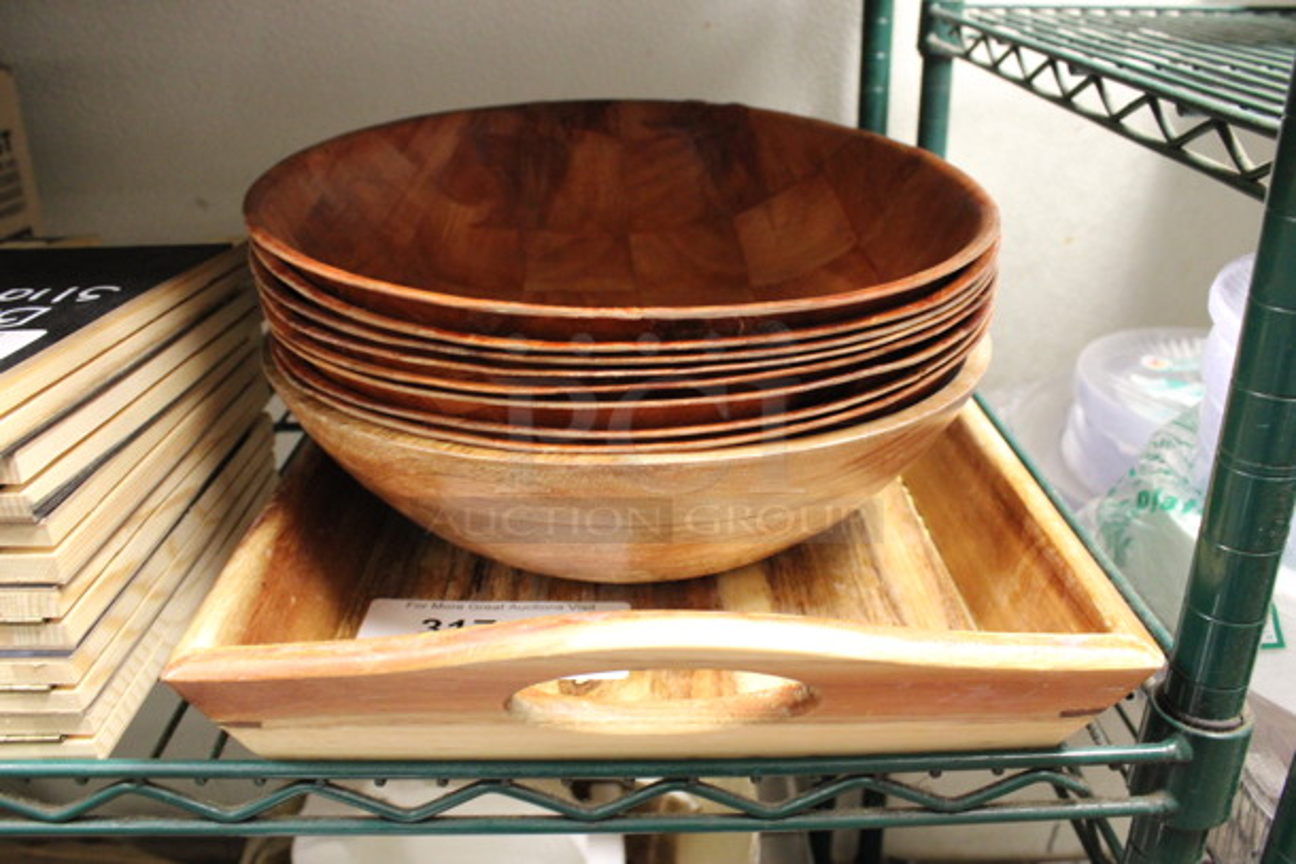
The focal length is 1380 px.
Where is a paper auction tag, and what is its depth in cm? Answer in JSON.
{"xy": [459, 614], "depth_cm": 52.0}
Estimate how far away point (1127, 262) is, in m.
0.774
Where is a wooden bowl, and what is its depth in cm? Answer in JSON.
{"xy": [621, 217], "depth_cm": 63.2}
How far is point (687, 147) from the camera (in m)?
0.625
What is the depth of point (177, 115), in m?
0.694
